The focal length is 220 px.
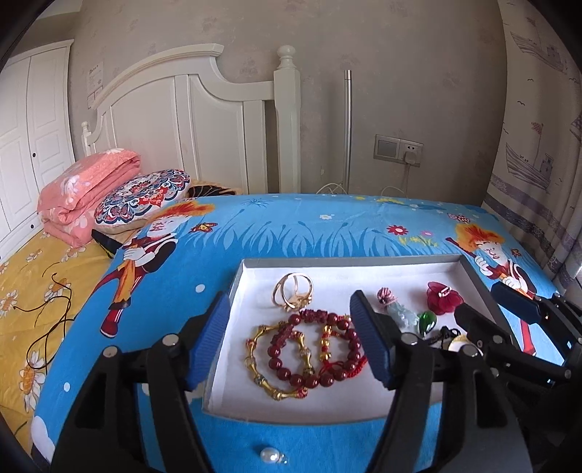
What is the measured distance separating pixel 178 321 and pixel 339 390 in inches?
6.89

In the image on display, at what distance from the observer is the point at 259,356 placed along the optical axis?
177mm

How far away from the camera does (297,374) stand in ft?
0.502

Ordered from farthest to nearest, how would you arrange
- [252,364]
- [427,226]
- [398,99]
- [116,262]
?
[398,99], [427,226], [116,262], [252,364]

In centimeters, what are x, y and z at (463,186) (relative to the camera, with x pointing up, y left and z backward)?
(20.1, -65.1, -64.3)

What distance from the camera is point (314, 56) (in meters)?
0.563

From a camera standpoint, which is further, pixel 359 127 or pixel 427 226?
pixel 359 127

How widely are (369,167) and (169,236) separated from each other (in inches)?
26.32

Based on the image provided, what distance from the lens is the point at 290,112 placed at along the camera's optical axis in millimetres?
640

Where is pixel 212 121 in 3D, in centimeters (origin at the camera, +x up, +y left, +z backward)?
(45.0, 29.7, -73.5)

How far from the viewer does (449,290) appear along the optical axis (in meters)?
0.198

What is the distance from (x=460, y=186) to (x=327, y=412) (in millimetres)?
864

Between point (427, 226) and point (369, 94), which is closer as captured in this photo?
point (427, 226)

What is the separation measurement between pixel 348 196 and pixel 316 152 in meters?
0.377

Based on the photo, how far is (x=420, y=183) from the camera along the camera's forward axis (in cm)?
70.1

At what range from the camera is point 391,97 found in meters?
0.575

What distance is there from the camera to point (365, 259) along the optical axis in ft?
0.799

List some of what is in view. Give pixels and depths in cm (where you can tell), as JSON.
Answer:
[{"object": "ship-print curtain", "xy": [538, 146]}, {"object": "folded pink quilt", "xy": [87, 193]}, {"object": "dark red bead bracelet", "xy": [313, 349]}, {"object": "white headboard", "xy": [175, 120], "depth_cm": 76.4}, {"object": "gold ring", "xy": [293, 293]}, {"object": "gold bamboo-link bracelet", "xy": [269, 360]}]
